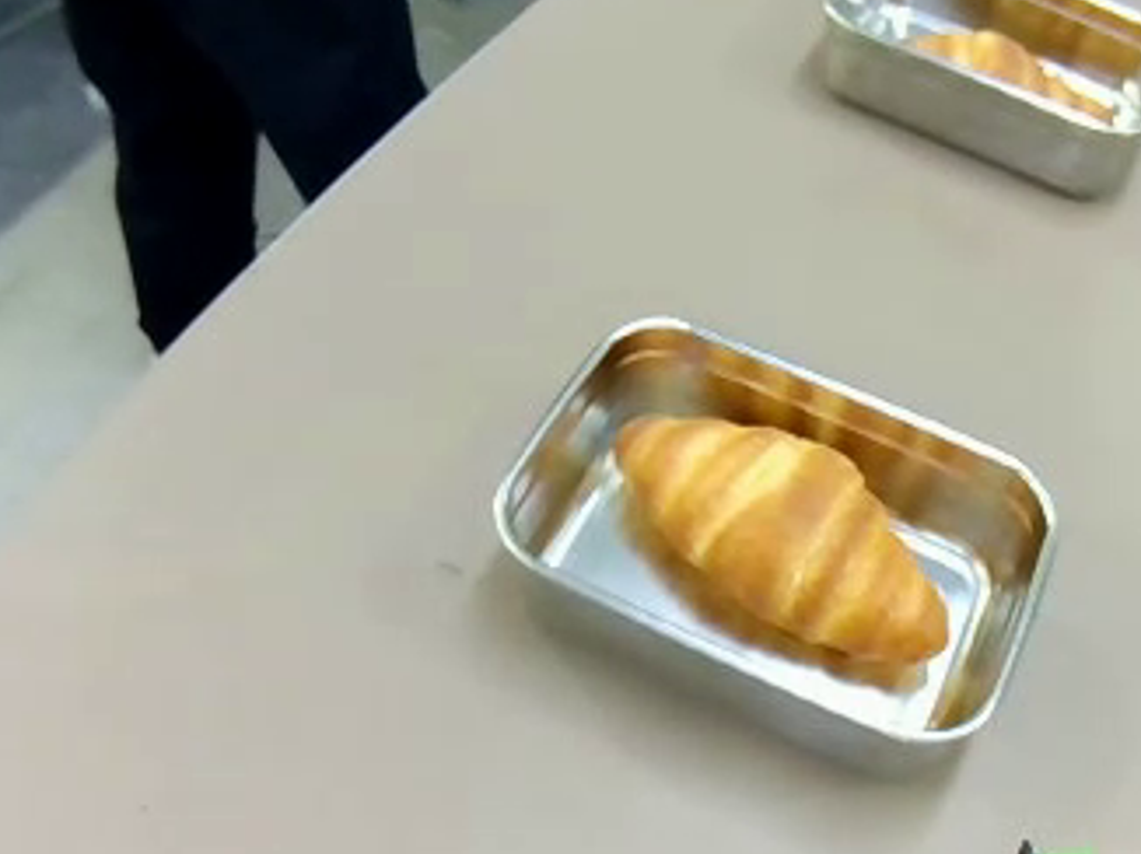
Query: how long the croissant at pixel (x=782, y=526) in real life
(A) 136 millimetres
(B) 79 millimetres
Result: A
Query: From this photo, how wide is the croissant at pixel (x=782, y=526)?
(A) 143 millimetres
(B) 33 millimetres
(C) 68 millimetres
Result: C
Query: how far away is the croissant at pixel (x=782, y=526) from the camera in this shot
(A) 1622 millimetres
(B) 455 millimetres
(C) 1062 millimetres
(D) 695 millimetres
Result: B
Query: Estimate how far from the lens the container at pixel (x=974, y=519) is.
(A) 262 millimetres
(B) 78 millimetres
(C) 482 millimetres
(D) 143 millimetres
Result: C
